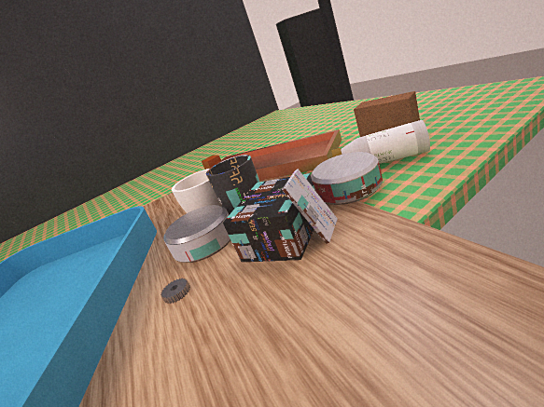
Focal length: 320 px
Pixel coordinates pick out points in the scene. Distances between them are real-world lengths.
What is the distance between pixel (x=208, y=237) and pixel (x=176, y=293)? ~7.3 cm
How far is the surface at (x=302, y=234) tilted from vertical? ~0°
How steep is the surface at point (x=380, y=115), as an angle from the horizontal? ~90°
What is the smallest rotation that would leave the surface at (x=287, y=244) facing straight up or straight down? ~90°
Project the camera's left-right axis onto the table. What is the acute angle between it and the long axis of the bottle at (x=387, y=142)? ~9°
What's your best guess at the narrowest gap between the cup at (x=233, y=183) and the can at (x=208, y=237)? ~0.6 cm
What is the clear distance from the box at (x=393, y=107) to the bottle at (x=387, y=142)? ~4.7 cm
